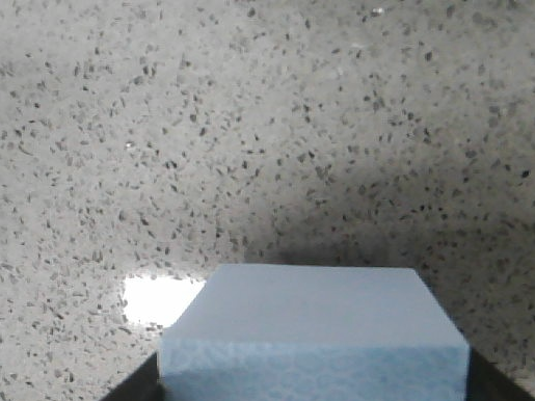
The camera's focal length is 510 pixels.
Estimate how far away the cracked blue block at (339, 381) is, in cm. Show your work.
True size ≈ 5.7 cm
Opposite edges: (162, 381), (465, 381)
Size in pixels = 465 - 162 = 303 px
Depth = focal length * true size / size in pixels = 510 * 5.7 / 303 = 9.6 cm
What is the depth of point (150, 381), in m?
0.093
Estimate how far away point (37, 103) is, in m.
0.167
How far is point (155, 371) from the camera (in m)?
0.097
